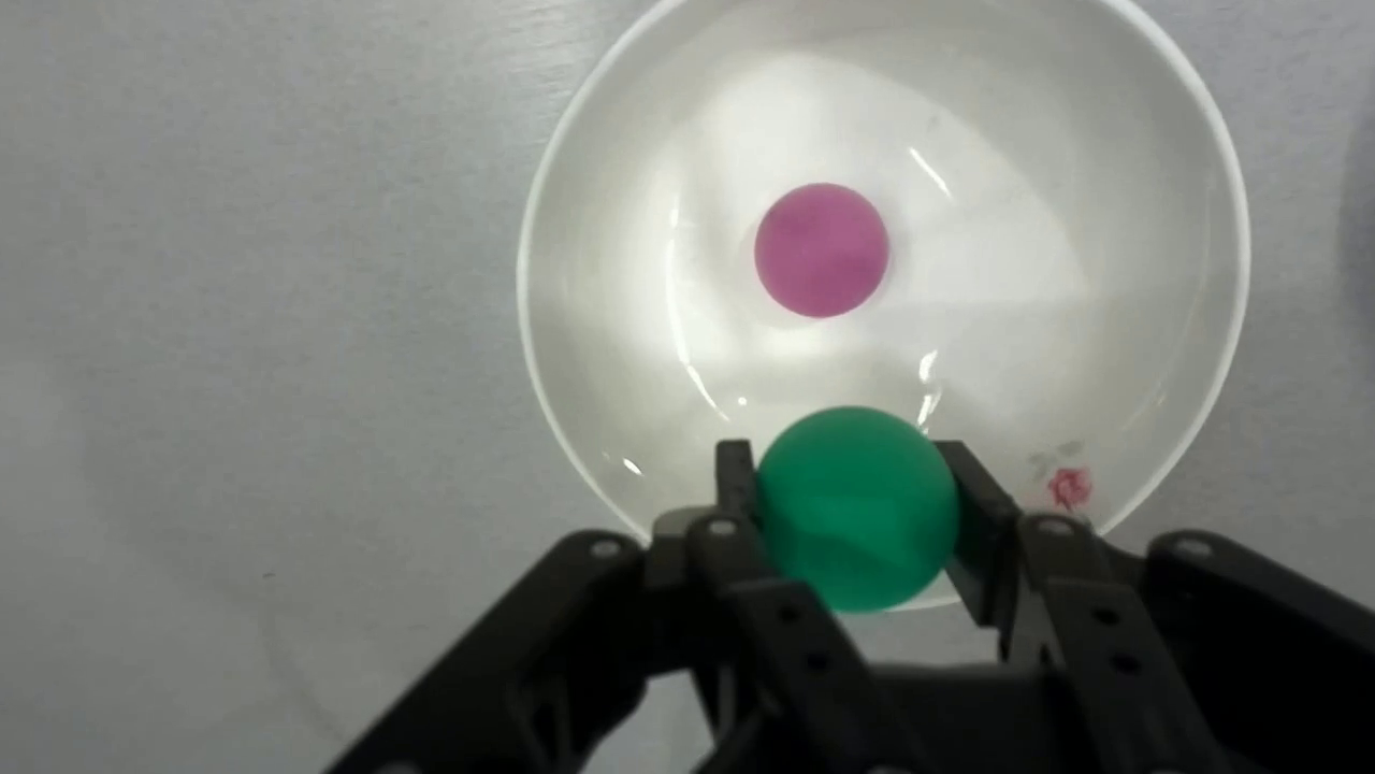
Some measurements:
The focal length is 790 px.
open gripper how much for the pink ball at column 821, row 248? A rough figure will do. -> 4 centimeters
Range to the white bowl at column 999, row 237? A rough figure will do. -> 24 centimeters
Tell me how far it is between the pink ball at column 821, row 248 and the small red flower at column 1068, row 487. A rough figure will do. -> 10 centimeters
